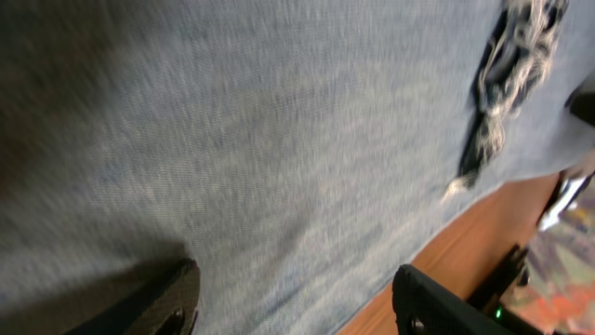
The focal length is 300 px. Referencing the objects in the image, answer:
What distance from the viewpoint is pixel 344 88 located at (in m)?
0.115

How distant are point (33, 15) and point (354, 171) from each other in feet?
0.384

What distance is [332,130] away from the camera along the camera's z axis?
120 millimetres

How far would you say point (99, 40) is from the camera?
0.065 meters

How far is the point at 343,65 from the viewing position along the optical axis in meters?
0.110

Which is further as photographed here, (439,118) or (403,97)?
(439,118)

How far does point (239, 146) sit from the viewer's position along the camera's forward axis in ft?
0.318

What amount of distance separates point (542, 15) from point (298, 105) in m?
0.178

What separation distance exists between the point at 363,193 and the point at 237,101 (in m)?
0.086

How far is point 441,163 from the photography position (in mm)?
193

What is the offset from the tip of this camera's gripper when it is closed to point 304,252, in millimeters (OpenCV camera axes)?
(3, 6, 46)

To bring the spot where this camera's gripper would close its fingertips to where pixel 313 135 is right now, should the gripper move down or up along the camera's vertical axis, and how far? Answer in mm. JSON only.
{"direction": "up", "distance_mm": 46}

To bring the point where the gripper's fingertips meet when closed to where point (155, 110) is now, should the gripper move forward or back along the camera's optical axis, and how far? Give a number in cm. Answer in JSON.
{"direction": "back", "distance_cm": 1.8}

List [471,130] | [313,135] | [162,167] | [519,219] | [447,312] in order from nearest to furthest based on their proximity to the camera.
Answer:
1. [447,312]
2. [162,167]
3. [313,135]
4. [471,130]
5. [519,219]

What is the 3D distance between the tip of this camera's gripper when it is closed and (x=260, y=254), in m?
0.032

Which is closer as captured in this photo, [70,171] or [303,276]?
[70,171]

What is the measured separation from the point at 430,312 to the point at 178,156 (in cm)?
7.7

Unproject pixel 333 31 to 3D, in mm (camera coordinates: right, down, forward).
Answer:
(11, -46, 101)

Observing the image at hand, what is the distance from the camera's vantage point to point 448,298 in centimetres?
6.9

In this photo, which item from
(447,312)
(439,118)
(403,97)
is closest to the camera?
(447,312)

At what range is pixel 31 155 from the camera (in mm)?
65

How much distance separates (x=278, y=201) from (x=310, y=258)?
4.4 cm

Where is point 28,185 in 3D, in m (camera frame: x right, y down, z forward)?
(-0.061, 0.004, 0.067)

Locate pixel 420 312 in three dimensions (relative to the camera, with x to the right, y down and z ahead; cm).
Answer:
(3.1, 3.6, 7.6)

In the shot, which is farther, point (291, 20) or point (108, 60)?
point (291, 20)

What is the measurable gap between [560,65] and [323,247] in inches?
9.94

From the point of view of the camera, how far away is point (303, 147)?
115mm
